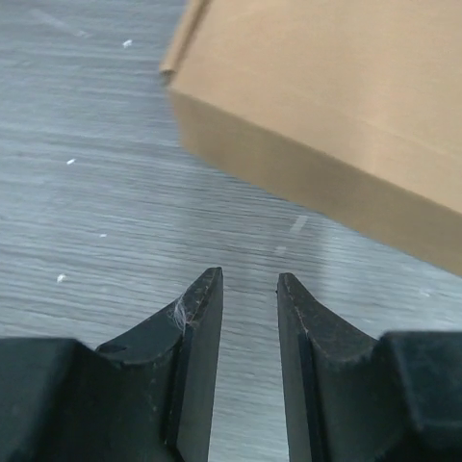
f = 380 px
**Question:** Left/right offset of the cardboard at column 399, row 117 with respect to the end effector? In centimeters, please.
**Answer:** 5.6 centimeters right

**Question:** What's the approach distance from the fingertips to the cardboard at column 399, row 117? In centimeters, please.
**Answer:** 3.6 centimeters

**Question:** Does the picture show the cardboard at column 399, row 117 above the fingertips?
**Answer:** yes

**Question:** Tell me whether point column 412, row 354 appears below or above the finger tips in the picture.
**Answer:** below

